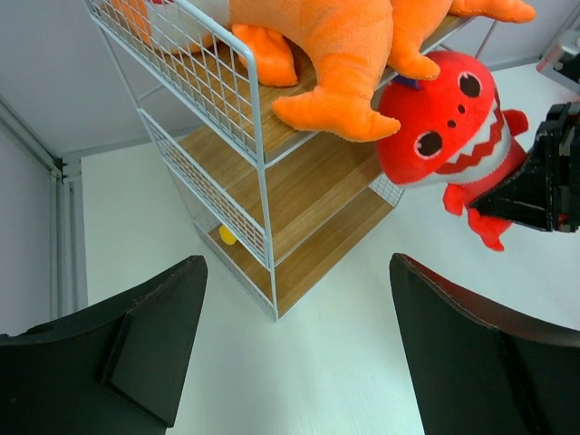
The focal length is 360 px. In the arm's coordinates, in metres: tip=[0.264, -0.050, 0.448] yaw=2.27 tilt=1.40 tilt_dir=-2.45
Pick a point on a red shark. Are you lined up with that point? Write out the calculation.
Red shark: pixel (454, 140)
Spot straight below the gripper: (292, 378)
Offset right in the image ≈ 0.130 m
Offset up in the image ≈ 0.142 m
Image right, in the arm's axes = (cos(yaw), sin(yaw)) = (cos(2.27), sin(2.27)) = (-0.644, 0.765)
Image up, in the arm's axes = (-sin(yaw), cos(yaw)) = (-0.765, -0.644)
Move = offset right * image right + offset up * image up = 0.130 * (-0.644, 0.765) + 0.142 * (-0.765, -0.644) = (-0.192, 0.008) m
New position = tip + move = (0.264, -0.050) + (-0.192, 0.008) = (0.072, -0.042) m
Distance to move = sqrt((-0.192)^2 + 0.008^2) = 0.192 m
Lined up (within 0.02 m)? 0.192 >= 0.02, so no
